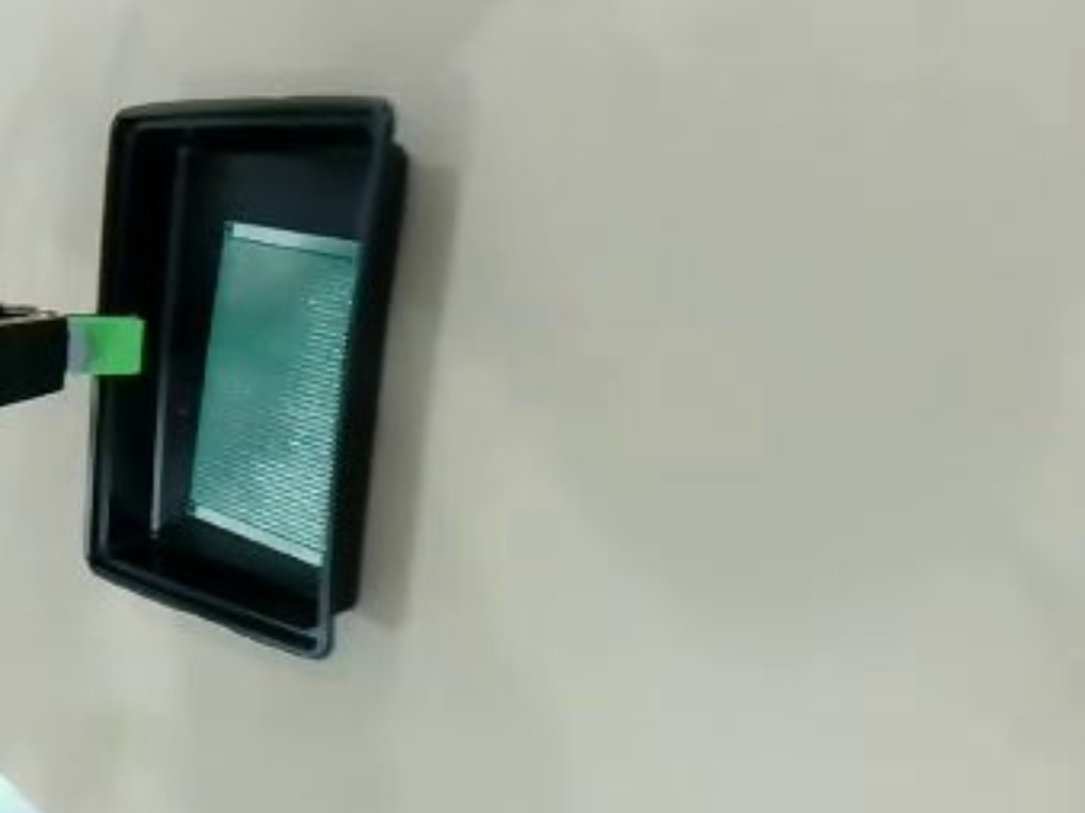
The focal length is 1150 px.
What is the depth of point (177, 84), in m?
0.463
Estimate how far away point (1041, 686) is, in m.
0.261
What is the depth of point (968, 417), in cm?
26.8
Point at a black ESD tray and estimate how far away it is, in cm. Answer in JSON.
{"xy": [254, 206], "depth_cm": 42.9}
